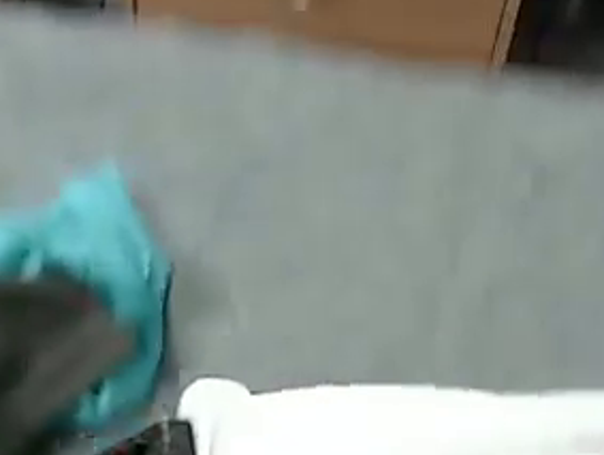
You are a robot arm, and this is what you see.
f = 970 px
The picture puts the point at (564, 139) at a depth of 0.550 m.
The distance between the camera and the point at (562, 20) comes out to 1.488 m.
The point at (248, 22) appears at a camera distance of 1.140 m.
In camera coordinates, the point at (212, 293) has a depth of 0.477 m.
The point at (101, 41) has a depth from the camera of 0.617 m.
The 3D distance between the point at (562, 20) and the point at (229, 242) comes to 1.117 m.
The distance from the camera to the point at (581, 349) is 0.452 m.
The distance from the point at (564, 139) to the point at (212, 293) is 0.217 m.
